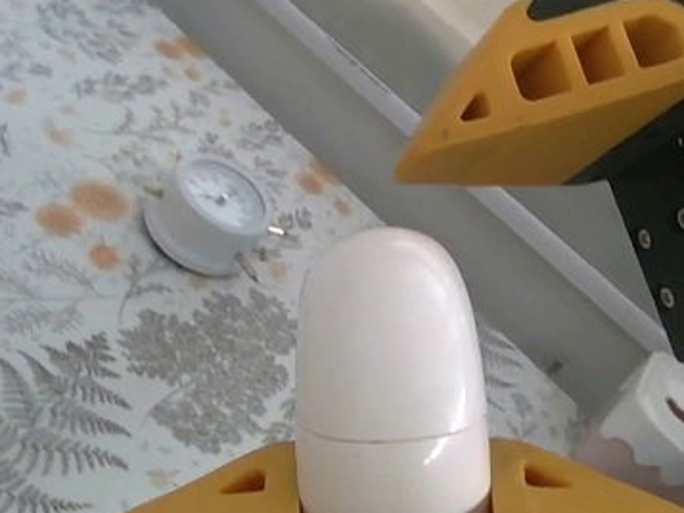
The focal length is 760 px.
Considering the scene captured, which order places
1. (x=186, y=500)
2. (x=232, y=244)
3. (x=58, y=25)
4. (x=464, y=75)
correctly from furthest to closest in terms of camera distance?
1. (x=58, y=25)
2. (x=232, y=244)
3. (x=464, y=75)
4. (x=186, y=500)

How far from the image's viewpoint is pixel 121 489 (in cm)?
40.6

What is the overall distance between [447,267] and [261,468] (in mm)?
29

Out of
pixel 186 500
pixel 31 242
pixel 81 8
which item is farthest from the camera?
pixel 81 8

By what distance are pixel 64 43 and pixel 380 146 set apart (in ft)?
1.128

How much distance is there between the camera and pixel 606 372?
0.799 metres

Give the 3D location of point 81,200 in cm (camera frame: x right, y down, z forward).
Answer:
(-18.2, -4.0, 53.8)

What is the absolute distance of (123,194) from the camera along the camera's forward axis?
56.4cm

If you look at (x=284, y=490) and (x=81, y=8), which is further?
(x=81, y=8)

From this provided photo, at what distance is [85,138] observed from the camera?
584 millimetres

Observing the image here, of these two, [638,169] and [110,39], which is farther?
[110,39]

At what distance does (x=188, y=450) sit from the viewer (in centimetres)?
44.3

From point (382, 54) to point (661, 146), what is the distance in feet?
2.186

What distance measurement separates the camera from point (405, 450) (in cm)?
7.0

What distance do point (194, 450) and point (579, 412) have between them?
15.28 inches

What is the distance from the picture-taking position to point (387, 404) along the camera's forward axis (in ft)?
0.234

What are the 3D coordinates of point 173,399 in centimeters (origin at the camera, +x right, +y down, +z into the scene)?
(-10.0, 8.5, 46.3)

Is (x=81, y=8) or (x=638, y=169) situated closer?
(x=638, y=169)

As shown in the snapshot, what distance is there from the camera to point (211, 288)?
0.546 metres

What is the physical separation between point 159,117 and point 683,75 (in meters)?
0.576

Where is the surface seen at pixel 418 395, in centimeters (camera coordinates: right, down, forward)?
(0.7, 1.3, 7.2)

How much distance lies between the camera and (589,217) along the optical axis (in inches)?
29.77

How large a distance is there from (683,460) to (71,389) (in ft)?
1.407
